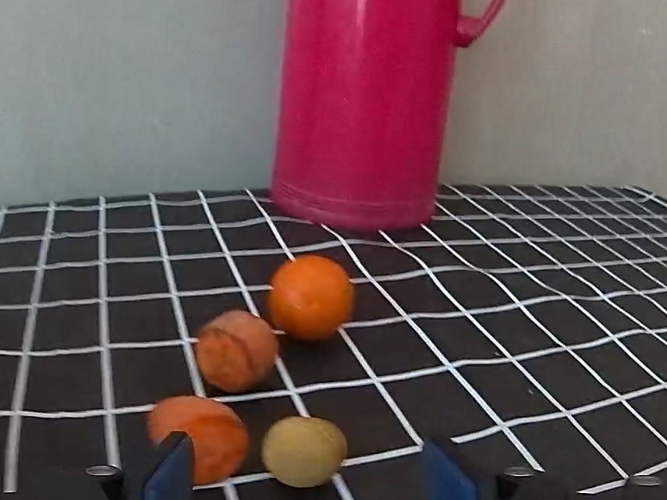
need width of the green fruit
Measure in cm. To grasp the green fruit, the gripper must open about 2.8 cm.
